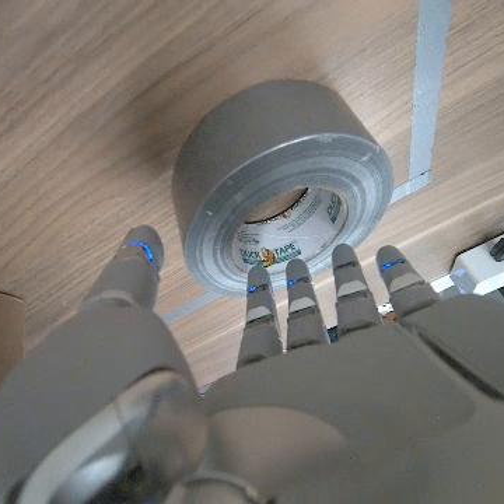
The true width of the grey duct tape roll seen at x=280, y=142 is 116 mm.
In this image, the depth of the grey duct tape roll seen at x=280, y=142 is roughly 149 mm.
